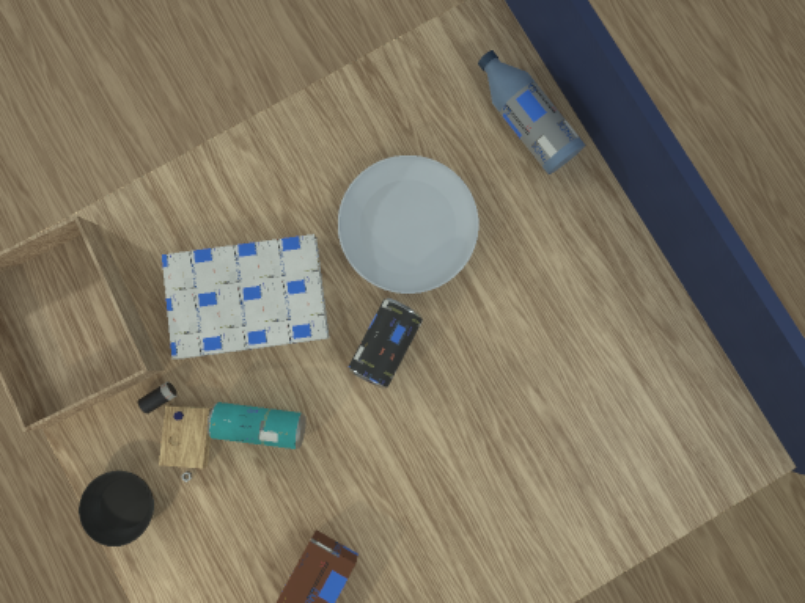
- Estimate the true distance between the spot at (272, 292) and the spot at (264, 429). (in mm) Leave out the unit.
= 202
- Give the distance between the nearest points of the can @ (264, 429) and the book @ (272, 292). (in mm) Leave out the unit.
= 72
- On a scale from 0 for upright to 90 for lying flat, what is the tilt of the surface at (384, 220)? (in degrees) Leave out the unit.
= 90
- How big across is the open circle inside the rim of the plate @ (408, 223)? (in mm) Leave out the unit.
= 209
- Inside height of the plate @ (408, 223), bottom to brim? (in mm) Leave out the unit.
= 22
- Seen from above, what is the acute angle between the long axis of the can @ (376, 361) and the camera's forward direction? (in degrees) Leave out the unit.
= 27
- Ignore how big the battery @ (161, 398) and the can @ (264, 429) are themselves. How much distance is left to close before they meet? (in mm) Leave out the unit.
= 64
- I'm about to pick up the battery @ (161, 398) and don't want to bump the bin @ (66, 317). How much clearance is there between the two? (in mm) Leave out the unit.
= 20
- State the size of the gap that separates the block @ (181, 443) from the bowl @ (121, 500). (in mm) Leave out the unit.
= 29
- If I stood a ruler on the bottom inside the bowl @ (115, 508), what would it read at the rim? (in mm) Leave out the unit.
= 28
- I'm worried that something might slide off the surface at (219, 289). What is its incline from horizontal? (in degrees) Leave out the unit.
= 0
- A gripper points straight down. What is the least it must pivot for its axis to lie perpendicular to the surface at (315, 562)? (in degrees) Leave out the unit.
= 0
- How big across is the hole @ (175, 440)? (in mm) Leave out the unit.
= 18
